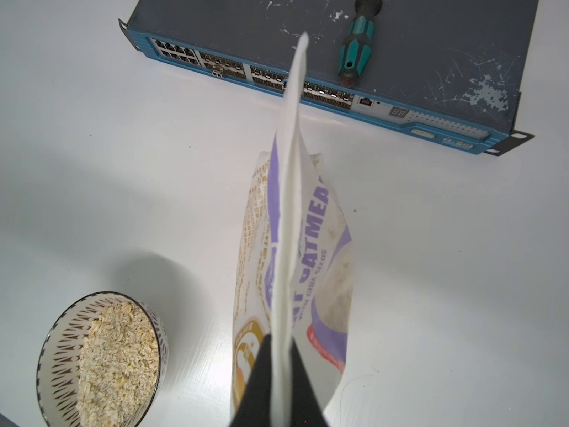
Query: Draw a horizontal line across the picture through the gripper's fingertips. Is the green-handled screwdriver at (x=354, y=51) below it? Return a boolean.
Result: False
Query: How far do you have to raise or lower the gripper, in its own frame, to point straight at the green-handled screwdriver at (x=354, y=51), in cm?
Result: 11.2 up
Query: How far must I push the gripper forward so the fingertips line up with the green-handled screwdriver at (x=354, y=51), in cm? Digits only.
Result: 20.3
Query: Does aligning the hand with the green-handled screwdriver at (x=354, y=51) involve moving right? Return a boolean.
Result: True
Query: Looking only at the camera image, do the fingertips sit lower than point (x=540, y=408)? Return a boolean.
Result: False
